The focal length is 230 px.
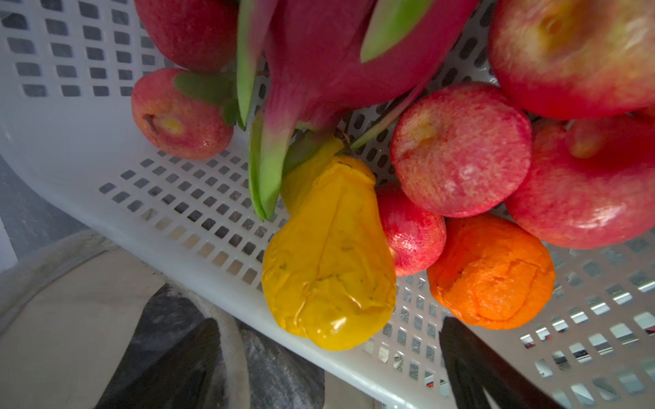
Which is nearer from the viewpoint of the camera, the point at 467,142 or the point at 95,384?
the point at 467,142

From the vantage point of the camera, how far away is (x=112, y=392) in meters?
0.145

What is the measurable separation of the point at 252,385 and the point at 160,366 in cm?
12.3

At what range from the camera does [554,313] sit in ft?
0.438

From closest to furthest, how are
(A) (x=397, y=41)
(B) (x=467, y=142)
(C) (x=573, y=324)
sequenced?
1. (A) (x=397, y=41)
2. (B) (x=467, y=142)
3. (C) (x=573, y=324)

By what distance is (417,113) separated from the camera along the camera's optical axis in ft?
0.348

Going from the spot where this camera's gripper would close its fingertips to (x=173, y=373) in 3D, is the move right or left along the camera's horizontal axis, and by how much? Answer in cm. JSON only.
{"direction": "left", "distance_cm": 4.6}

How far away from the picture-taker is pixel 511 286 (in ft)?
0.401

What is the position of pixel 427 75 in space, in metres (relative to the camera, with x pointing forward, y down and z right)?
(0.096, -0.047, 0.040)

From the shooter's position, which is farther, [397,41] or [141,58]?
[141,58]

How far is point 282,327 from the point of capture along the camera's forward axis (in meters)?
0.104

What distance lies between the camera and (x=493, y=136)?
9.0cm

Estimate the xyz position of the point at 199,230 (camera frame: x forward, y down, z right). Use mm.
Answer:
(146, 20, -84)

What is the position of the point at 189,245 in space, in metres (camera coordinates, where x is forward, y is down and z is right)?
(0.139, 0.027, -0.086)

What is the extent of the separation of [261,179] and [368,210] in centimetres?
5.9

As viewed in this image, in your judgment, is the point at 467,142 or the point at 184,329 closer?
the point at 467,142

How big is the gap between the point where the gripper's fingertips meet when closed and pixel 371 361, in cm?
5.9

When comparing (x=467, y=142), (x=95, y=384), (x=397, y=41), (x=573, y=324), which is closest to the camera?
(x=397, y=41)

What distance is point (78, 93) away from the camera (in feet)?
0.451

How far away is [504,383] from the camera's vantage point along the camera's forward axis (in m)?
0.064

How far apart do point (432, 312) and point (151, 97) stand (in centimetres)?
22.4

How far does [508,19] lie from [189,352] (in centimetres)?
14.8

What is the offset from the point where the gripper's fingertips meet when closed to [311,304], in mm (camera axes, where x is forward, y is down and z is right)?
(-2, -10, -7)

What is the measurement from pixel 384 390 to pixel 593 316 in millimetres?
115

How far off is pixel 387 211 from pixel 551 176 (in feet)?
0.250

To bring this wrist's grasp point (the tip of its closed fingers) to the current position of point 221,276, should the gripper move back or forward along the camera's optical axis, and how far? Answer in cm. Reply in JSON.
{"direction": "forward", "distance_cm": 4.0}

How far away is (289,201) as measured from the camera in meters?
0.142
